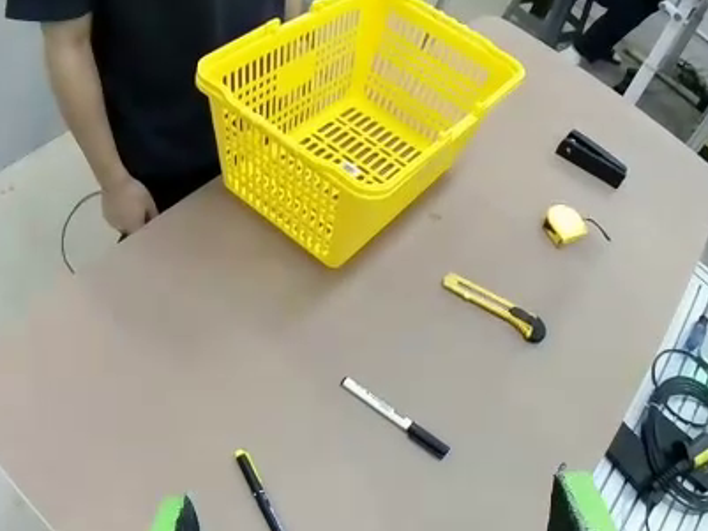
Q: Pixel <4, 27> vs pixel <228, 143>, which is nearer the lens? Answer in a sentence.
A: Between pixel <4, 27> and pixel <228, 143>, the one that comes first in depth is pixel <228, 143>.
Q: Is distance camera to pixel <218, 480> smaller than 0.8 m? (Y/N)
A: Y.
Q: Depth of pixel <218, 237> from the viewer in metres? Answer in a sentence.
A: Looking through the camera, pixel <218, 237> is about 0.757 m away.
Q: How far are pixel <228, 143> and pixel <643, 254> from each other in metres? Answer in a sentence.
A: The segment joining pixel <228, 143> and pixel <643, 254> has a length of 0.641 m.
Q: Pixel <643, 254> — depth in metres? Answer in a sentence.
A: The z-distance from the camera to pixel <643, 254> is 0.924 m.
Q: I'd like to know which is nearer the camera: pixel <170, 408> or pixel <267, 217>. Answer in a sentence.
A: Of pixel <170, 408> and pixel <267, 217>, nearest the camera position is pixel <170, 408>.
